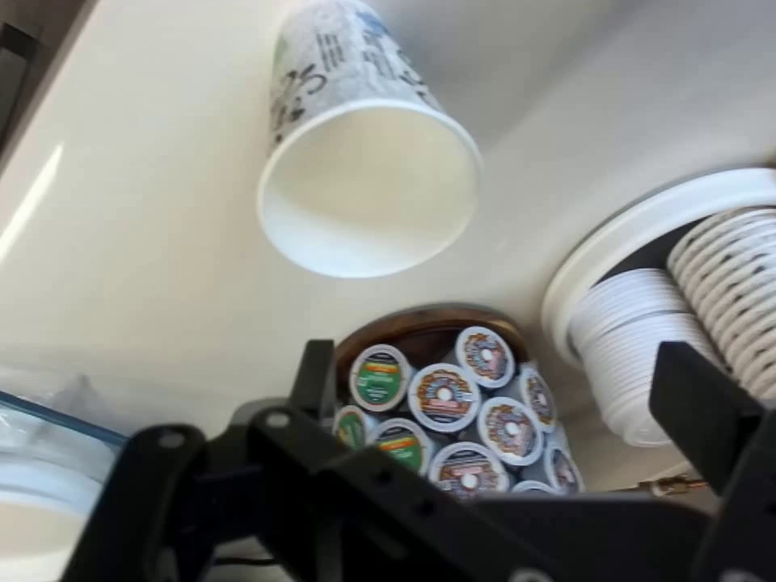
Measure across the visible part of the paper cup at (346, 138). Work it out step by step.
Real size: about 7.8 cm
Endpoints: (270, 129), (478, 155)
Apparent size = sqrt((478 - 270)^2 + (155 - 129)^2) = 210 px
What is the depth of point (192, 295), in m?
0.413
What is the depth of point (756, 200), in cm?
40.6
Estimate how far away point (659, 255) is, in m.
0.443
